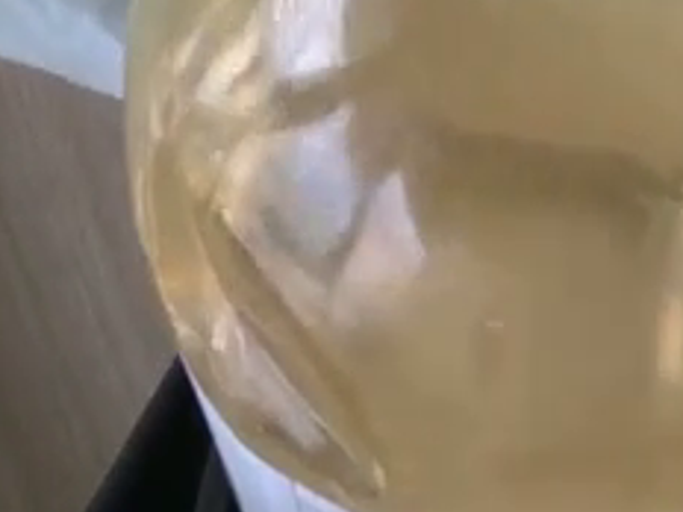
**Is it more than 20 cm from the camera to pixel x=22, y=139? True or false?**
true

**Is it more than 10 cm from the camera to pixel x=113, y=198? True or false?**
true

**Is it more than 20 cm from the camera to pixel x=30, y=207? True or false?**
true

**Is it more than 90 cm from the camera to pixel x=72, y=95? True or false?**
false

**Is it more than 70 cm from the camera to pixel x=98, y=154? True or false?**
false

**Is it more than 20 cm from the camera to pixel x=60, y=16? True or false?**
true

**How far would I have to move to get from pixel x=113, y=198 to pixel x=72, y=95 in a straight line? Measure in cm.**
4 cm

